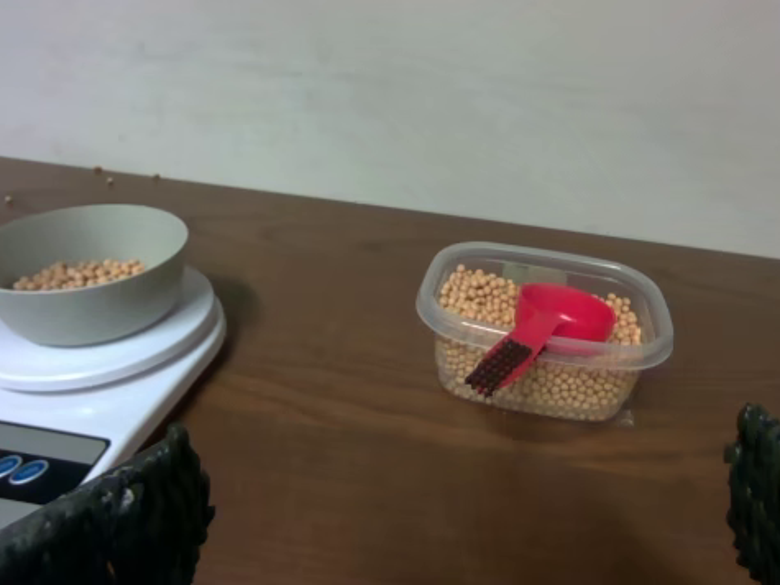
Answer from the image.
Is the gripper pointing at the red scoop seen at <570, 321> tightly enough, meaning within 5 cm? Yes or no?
no

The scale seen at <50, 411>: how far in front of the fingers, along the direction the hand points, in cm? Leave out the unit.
16.2

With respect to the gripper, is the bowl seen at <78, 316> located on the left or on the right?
left

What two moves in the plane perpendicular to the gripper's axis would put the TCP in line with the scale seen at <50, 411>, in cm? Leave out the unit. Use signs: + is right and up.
[-22.4, -11.2]

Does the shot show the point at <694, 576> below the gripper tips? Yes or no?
yes

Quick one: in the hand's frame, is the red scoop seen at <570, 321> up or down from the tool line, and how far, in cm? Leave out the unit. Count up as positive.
-8.1

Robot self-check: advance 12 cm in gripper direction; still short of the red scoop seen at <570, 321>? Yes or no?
yes

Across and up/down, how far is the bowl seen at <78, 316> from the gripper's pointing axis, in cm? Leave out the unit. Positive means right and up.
[-20.9, -6.5]

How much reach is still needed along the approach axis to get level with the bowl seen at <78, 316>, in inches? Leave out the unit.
7.3

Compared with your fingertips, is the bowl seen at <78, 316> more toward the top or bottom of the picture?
top

